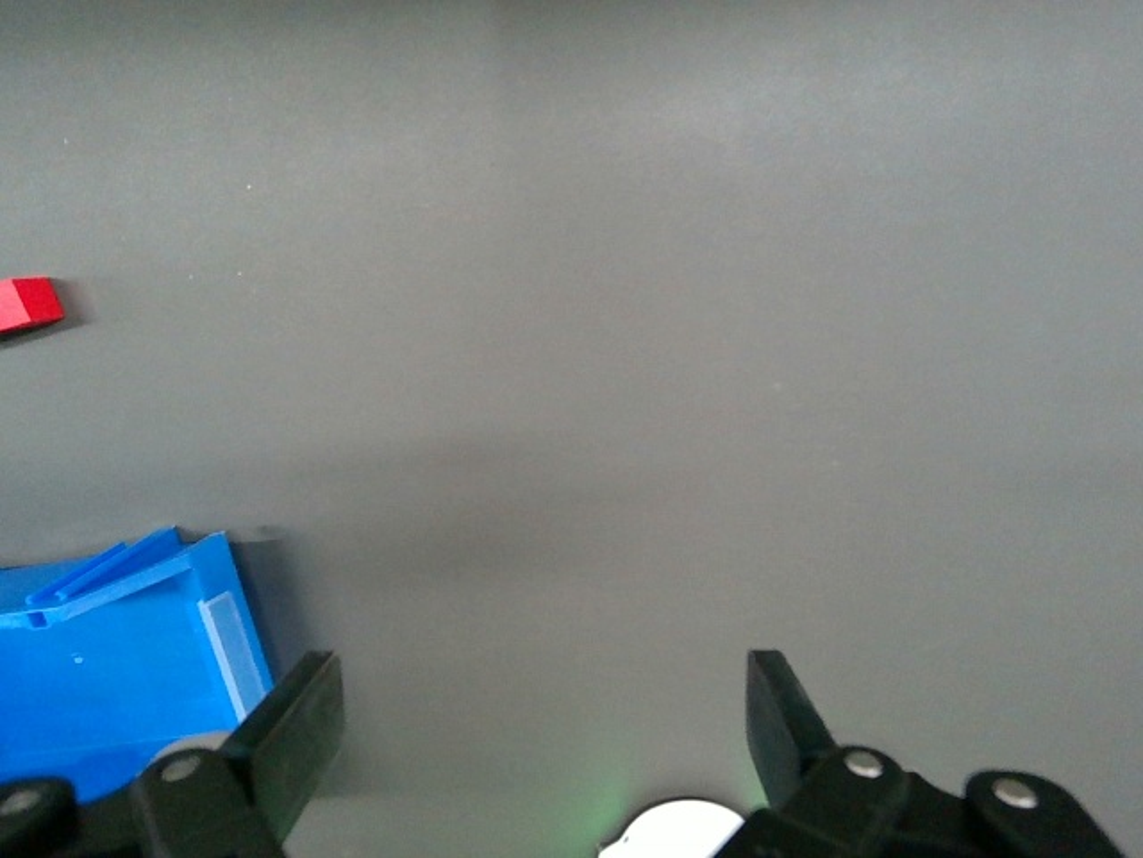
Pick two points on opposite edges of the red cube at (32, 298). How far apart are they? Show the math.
True span ≈ 4.1 cm
Edge pixels: (32, 277), (32, 326)
Span in pixels = 326 - 277 = 49 px
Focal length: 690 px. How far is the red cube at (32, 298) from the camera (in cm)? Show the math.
Distance from the camera = focal length × true span / span in pixels = 690 × 4.1 / 49 = 57.7 cm
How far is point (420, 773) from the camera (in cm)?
69.2
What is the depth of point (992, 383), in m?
0.560
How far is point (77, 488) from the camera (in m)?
0.624
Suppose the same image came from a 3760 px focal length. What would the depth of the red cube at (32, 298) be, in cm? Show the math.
Distance from the camera = focal length × true span / span in pixels = 3760 × 4.1 / 49 = 314.6 cm
